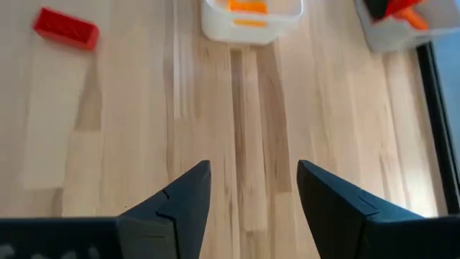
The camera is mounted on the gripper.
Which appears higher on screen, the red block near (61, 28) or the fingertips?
the red block near (61, 28)
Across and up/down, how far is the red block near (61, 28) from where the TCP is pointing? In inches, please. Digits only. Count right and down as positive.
-9.0, -2.9
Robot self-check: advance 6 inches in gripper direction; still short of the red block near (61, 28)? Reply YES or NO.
YES
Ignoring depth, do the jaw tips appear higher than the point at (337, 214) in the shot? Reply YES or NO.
YES
